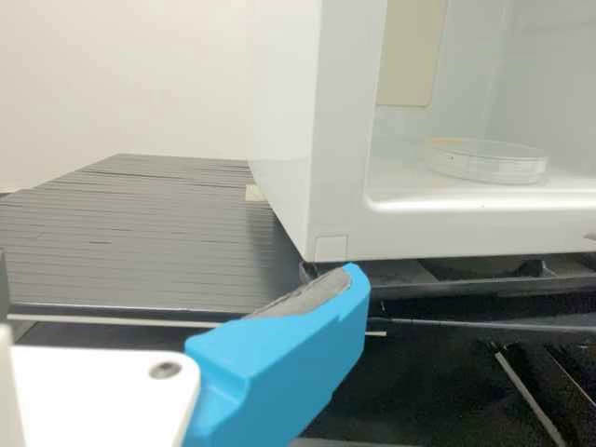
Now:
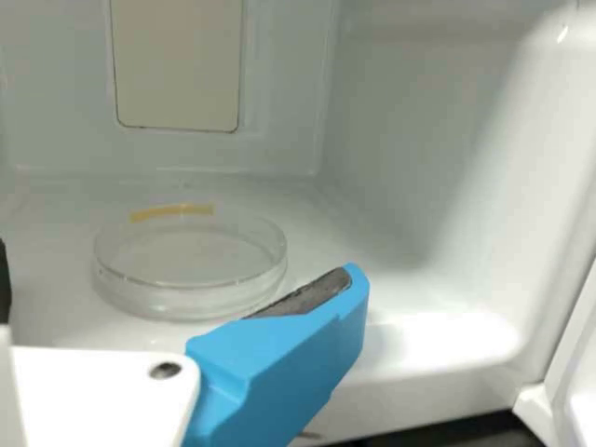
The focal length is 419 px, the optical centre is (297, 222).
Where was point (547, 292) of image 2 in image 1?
out of view
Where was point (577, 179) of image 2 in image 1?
out of view
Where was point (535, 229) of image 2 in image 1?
out of view
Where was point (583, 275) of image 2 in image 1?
out of view
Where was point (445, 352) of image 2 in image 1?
out of view
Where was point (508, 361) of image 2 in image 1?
out of view
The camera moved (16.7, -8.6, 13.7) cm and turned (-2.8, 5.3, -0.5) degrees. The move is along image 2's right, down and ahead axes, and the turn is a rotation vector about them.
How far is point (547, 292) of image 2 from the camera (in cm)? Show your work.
In image 1: out of view, so can't triangulate
Estimated depth ≈ 17.3 cm
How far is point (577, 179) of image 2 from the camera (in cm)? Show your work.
In image 1: out of view, so can't triangulate
Estimated depth ≈ 15.9 cm
